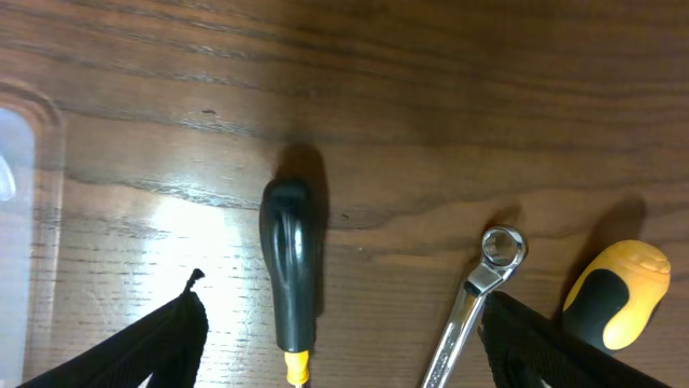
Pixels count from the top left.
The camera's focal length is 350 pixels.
Measure how far the screwdriver at pixel (618, 290) is from the gripper's fingertips. Use a full sentence. Answer: From the end effector fingertips to the screwdriver at pixel (618, 290) it is 0.133 m.
